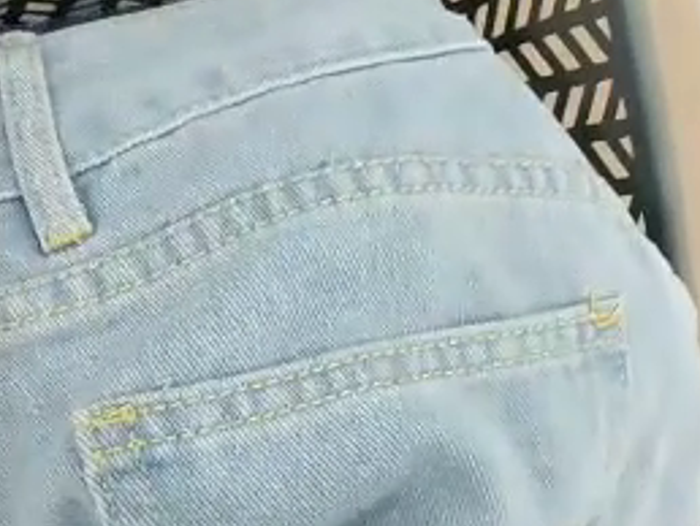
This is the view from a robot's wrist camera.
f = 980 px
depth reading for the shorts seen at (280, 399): 18.8 centimeters
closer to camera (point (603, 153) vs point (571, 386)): point (571, 386)
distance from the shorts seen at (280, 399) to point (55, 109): 8.8 centimeters
